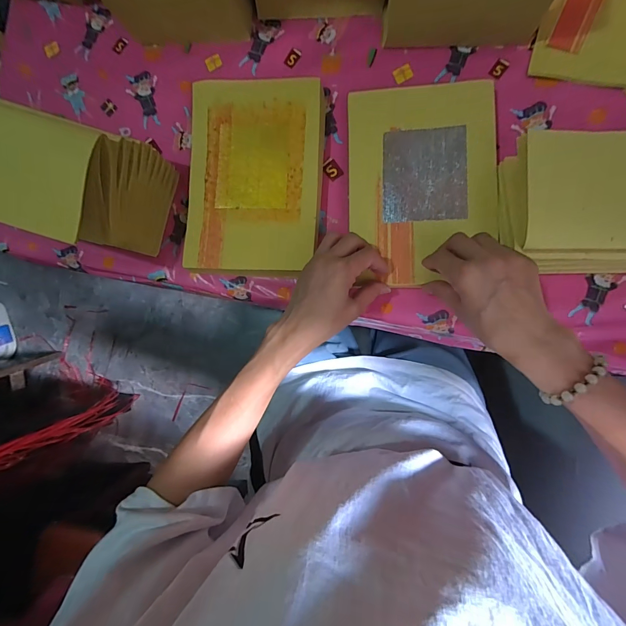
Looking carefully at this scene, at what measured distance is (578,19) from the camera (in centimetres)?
38.0

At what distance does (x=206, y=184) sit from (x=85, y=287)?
3.503 feet

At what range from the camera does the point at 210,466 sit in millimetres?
324

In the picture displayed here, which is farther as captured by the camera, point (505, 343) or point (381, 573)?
point (505, 343)

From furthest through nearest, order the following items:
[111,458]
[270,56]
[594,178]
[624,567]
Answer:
1. [111,458]
2. [270,56]
3. [594,178]
4. [624,567]

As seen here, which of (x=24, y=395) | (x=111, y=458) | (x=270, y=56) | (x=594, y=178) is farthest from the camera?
(x=111, y=458)

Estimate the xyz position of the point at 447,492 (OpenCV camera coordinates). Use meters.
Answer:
(0.116, 0.156, 0.296)

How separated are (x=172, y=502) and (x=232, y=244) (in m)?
0.275

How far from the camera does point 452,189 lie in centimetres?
38.0

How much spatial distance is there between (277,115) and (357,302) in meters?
0.250

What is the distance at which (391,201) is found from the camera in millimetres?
390

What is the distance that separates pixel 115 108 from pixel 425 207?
431 millimetres

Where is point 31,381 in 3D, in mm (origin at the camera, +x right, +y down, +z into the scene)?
(-996, 243, 1204)

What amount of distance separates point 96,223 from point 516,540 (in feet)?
1.533

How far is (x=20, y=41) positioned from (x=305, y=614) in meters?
0.731

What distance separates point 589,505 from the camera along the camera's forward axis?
0.651 m

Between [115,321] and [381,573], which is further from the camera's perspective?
[115,321]

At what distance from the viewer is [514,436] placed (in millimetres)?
779

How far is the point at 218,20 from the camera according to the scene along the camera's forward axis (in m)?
0.432

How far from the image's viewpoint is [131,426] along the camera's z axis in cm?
123.7

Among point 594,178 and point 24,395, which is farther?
point 24,395

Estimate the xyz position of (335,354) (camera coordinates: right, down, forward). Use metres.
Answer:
(0.039, 0.073, 0.594)

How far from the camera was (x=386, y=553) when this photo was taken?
217 mm
